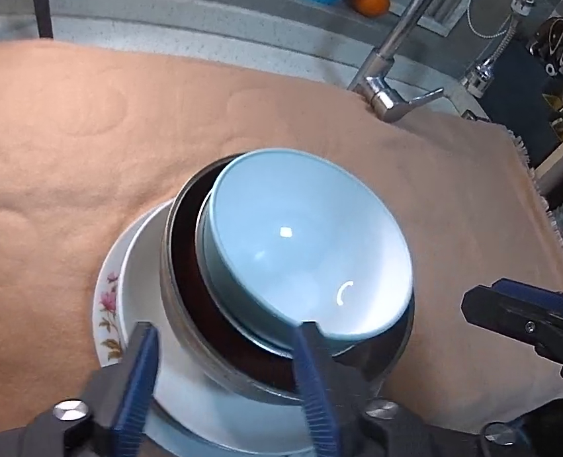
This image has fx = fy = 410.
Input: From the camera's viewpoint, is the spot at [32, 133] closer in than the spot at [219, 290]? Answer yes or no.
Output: no
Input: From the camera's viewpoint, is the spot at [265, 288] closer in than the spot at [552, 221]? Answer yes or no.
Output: yes
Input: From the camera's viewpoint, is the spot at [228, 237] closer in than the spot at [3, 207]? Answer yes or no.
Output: yes
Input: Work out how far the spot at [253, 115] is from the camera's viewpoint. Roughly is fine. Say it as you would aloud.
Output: forty-two centimetres
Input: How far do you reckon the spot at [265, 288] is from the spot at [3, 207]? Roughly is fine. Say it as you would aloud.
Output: twenty-two centimetres
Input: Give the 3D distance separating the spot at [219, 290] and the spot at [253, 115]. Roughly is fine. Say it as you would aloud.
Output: thirty centimetres
